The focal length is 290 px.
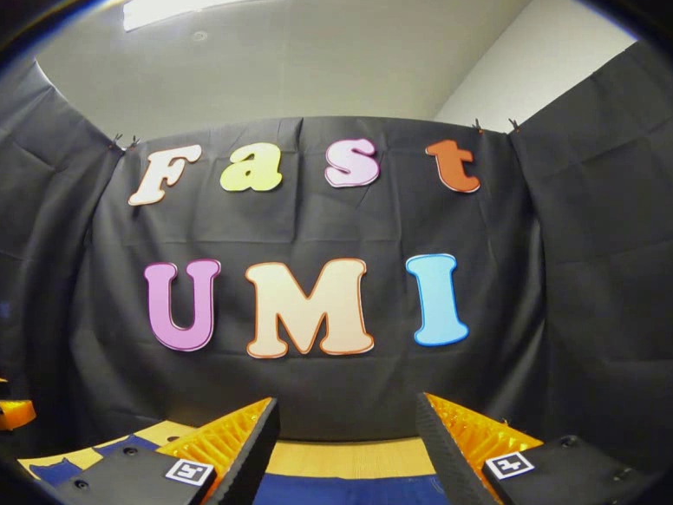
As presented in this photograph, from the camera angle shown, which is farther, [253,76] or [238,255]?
[253,76]

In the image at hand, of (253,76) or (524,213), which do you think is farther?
(253,76)

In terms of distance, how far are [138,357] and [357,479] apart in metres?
0.758

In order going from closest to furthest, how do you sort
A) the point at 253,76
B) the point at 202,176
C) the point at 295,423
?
the point at 295,423
the point at 202,176
the point at 253,76

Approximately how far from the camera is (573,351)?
2.110 feet

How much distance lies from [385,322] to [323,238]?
325mm

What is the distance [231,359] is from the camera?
69.7 centimetres

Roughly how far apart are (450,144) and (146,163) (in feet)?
3.942

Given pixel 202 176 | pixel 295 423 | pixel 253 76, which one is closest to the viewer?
pixel 295 423

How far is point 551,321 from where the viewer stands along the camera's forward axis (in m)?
0.762

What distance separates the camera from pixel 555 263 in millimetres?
786

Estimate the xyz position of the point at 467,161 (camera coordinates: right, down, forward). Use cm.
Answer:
(51.0, -42.0, 96.5)

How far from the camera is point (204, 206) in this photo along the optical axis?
799mm

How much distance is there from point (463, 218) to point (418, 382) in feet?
2.009

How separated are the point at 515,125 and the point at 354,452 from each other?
1717mm

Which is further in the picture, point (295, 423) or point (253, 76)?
point (253, 76)

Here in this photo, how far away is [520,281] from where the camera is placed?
803mm

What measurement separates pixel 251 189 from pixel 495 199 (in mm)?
861

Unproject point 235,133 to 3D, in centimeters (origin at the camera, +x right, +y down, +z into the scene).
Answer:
(-38.5, -52.1, 92.1)

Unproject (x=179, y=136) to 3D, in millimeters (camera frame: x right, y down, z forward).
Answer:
(-630, -544, 901)

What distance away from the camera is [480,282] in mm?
776

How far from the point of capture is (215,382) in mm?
679

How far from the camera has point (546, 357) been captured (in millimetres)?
734
